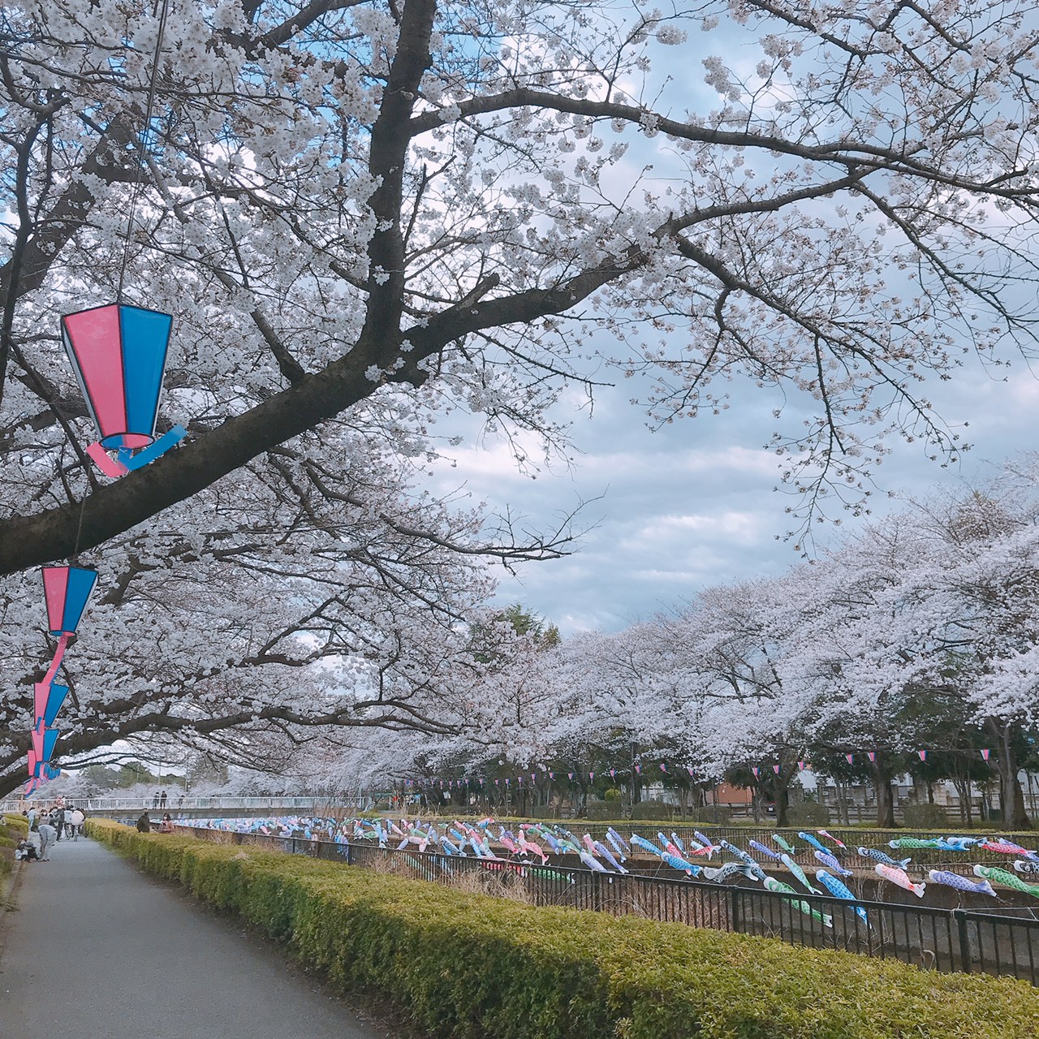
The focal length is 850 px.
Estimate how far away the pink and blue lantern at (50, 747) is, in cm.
898.4
